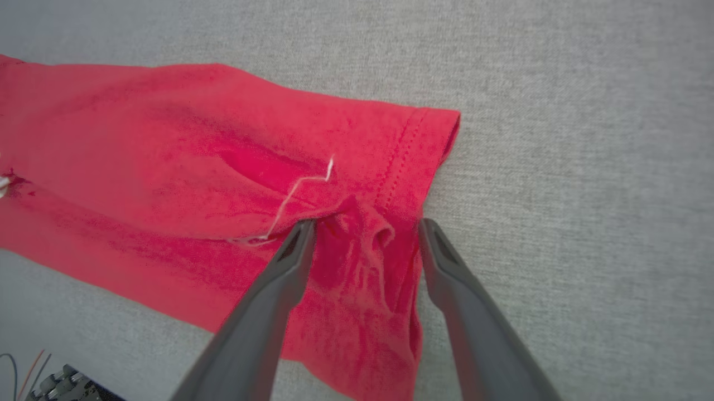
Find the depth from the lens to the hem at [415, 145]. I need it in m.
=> 0.106
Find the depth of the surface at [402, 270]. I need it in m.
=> 0.108
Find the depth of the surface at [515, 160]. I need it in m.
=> 0.111
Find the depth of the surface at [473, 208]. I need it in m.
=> 0.113
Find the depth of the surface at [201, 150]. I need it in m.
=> 0.136
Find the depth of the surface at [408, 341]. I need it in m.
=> 0.106
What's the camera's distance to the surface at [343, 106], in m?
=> 0.117
